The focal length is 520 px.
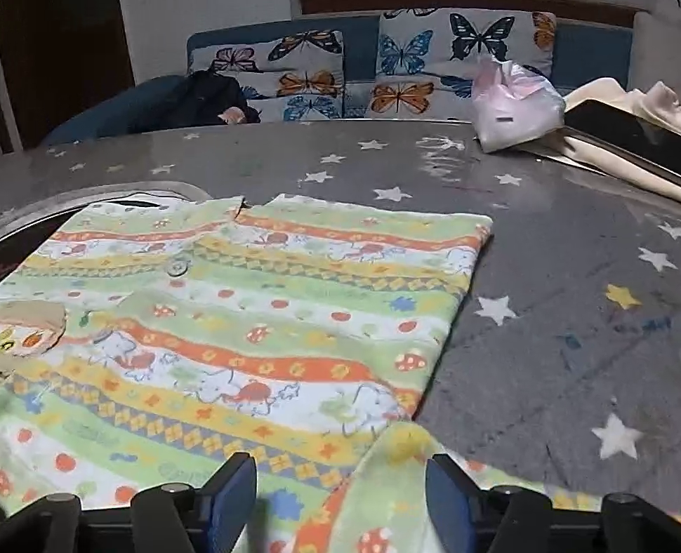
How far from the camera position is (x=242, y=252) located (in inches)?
12.71

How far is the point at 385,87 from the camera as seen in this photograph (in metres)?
1.734

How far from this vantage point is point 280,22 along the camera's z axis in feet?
6.028

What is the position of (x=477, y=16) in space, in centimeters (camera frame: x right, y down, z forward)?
(45.9, -90.2, 159.3)

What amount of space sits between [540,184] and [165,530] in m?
0.391

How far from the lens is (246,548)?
0.149 meters

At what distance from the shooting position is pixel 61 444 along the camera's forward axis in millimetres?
193

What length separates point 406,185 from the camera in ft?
1.335

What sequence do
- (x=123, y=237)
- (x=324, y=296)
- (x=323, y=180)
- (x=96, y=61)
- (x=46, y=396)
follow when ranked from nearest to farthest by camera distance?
(x=46, y=396) < (x=324, y=296) < (x=123, y=237) < (x=323, y=180) < (x=96, y=61)

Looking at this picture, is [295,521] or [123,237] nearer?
[295,521]

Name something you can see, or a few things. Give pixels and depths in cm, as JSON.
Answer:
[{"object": "sleeve", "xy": [376, 540], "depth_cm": 14.7}, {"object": "phone", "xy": [646, 144], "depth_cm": 40.7}, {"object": "grey star-printed table", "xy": [657, 344], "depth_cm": 22.5}]

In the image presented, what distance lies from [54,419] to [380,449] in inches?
5.80

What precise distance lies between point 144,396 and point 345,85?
69.80 inches

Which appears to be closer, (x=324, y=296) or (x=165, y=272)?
(x=324, y=296)

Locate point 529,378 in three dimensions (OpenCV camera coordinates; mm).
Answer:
(82, 43, 214)

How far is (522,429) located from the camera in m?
0.190

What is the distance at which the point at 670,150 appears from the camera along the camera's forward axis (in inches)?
15.55

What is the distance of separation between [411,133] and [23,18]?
280.5 centimetres
